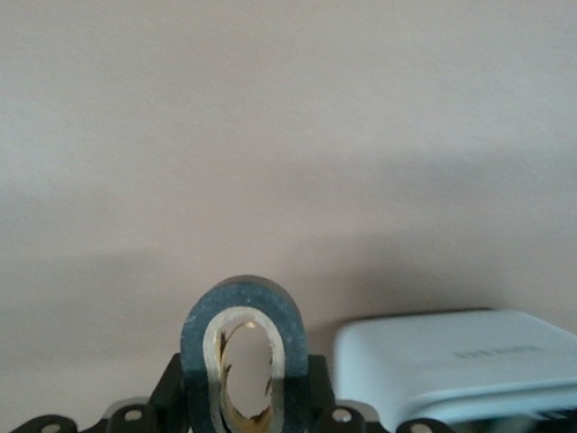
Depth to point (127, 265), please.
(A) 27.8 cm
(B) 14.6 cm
A
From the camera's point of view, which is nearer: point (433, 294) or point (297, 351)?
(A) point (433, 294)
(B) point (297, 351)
B
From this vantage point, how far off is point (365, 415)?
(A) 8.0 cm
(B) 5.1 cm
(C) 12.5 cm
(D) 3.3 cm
C
